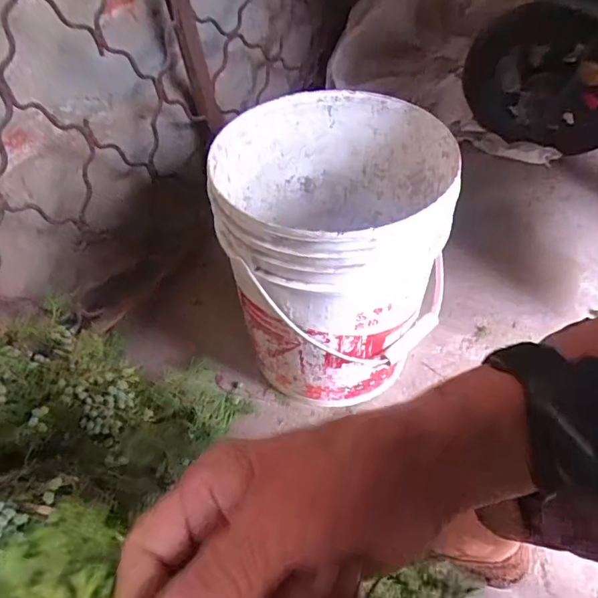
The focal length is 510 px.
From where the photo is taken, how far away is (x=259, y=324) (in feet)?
2.178

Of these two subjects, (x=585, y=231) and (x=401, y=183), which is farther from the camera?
(x=585, y=231)

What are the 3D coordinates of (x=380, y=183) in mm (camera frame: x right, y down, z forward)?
(115, -162, 716)

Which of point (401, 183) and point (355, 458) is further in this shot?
point (401, 183)

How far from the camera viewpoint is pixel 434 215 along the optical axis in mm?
533

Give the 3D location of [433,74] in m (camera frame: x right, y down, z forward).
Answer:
(0.282, -0.470, 1.072)

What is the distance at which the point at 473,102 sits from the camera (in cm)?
99.3

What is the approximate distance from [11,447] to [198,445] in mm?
220

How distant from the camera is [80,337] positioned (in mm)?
674

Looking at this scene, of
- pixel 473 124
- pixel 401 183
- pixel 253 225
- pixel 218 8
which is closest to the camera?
pixel 253 225

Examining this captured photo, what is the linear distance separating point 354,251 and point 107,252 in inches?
20.41

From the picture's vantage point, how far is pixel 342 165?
714 millimetres

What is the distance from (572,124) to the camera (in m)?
0.924

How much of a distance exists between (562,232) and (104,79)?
0.839 metres

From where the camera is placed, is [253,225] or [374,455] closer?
[374,455]

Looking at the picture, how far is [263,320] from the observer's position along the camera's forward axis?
0.649 m

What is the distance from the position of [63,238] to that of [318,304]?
485mm

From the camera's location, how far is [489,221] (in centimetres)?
96.9

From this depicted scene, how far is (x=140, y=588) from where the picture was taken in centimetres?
17.2

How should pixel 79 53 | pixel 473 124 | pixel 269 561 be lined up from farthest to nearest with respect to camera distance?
pixel 473 124, pixel 79 53, pixel 269 561

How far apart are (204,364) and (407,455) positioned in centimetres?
64.7

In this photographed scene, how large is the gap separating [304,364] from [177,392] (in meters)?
0.187

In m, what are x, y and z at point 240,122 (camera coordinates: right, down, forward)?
(-0.072, -0.217, 0.630)
